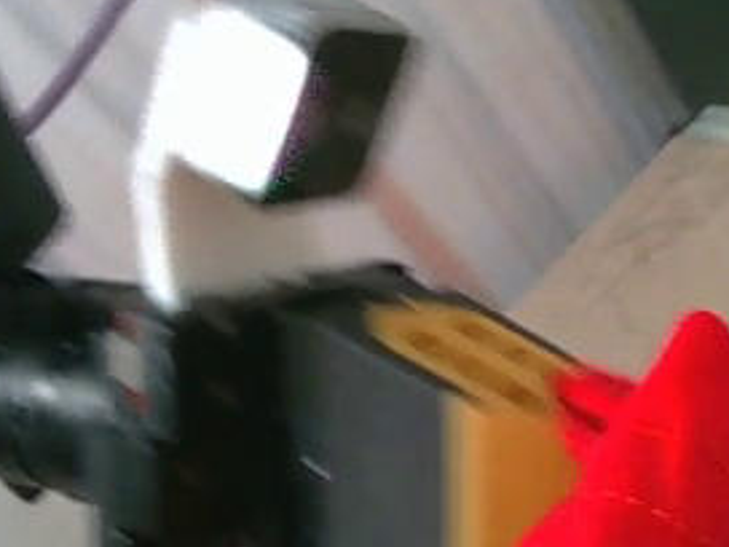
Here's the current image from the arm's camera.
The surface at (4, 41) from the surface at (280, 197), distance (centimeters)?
The distance separating the surface at (4, 41) and the surface at (280, 197) is roughly 59.1 centimeters.

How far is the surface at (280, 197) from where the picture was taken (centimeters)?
Relative to the camera, the surface at (280, 197) sits at a depth of 22.1 centimeters.

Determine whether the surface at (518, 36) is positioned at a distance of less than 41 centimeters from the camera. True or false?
false

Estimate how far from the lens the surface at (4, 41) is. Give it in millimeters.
The surface at (4, 41) is at a depth of 752 millimeters.

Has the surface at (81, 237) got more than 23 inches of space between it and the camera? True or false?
true

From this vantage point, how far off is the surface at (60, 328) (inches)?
The surface at (60, 328) appears at a camera distance of 10.5 inches.

